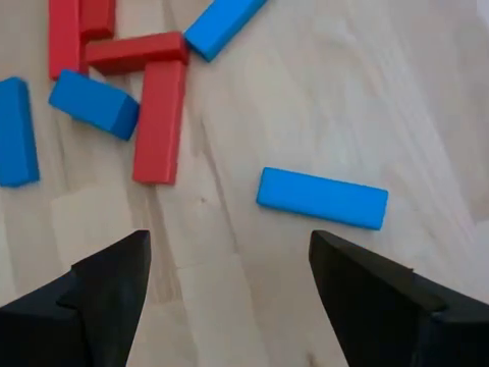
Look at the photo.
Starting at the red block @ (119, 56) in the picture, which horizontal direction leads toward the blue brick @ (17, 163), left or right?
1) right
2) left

2) left

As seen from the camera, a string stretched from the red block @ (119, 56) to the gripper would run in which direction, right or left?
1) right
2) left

1) right

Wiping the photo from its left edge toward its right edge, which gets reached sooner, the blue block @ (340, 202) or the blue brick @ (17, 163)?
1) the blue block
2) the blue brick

2) the blue brick

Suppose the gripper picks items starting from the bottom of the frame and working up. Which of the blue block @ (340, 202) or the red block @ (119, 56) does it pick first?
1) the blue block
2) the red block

1) the blue block

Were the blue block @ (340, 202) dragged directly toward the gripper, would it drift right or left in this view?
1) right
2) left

2) left

